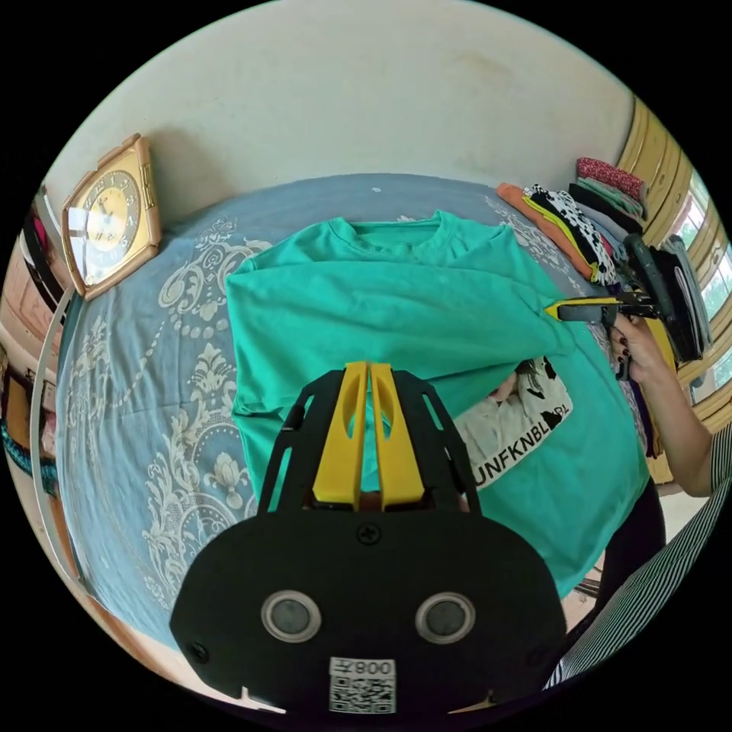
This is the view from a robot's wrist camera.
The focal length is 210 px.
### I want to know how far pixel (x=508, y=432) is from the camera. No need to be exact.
23 cm.

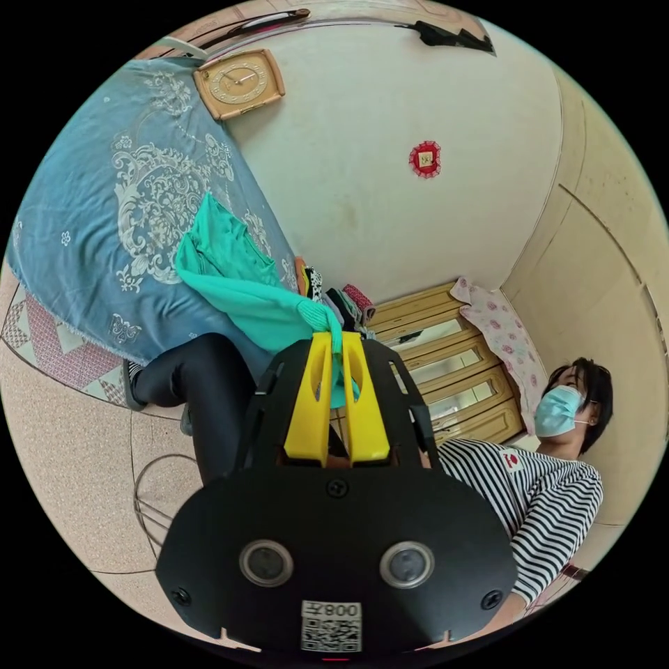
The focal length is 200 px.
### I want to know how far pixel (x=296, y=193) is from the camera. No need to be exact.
107 cm.

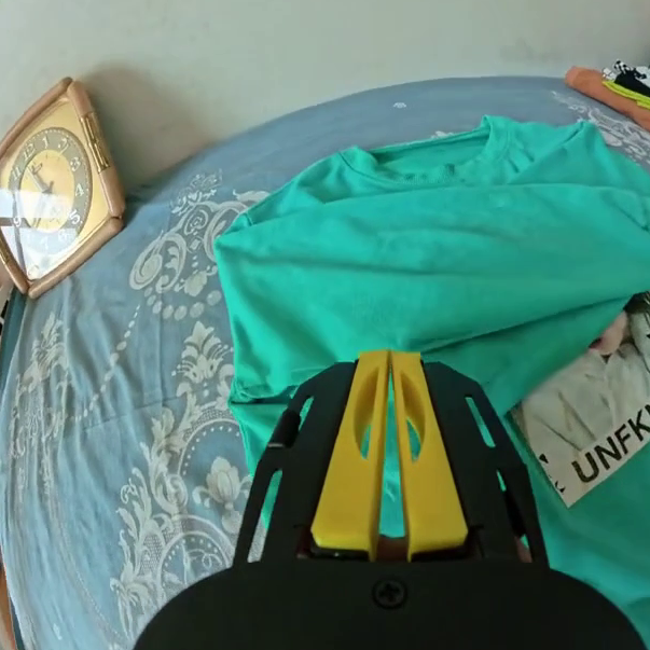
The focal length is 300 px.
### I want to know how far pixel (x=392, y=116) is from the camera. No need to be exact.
48 cm.

